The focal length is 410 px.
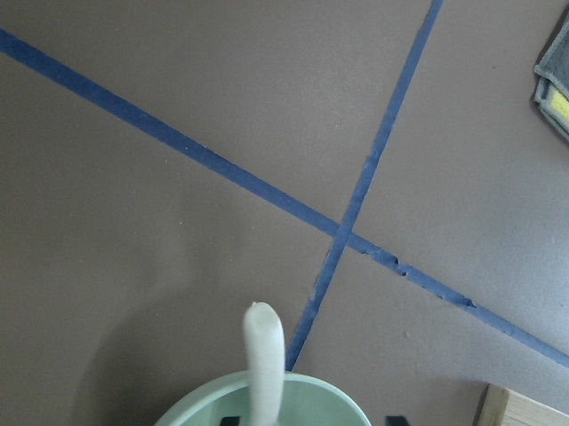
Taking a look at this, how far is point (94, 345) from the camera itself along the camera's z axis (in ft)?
0.683

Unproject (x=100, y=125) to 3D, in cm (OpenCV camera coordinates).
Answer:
(-9.4, -4.6, 21.0)

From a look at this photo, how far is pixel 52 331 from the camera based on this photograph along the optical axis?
200 millimetres

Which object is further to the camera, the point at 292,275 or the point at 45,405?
the point at 292,275

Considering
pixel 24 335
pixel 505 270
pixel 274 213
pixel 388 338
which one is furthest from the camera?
pixel 505 270

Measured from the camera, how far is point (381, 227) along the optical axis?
0.933ft

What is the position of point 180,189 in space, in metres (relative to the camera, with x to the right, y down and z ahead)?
(-0.058, -0.014, 0.227)

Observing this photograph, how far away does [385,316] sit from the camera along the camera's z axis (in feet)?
0.934

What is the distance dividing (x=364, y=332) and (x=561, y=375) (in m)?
0.222

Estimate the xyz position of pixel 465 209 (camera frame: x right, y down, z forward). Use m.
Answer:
(0.139, -0.005, 0.319)

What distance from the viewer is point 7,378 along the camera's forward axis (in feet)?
0.631

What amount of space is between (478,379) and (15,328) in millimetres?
316

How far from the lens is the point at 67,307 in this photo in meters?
0.203

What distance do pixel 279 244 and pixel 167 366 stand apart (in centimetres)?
9.2

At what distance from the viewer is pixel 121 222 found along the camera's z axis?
21.4 cm

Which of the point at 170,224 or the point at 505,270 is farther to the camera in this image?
the point at 505,270

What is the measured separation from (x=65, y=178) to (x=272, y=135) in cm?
11.5

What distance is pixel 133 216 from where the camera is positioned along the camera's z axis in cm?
21.7

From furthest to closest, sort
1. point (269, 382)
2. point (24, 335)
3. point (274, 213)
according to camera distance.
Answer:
point (274, 213)
point (269, 382)
point (24, 335)

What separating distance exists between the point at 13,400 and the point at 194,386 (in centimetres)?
8.6

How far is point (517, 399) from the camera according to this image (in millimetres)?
320

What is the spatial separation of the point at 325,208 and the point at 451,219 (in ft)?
0.360

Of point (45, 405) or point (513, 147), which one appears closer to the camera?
point (45, 405)
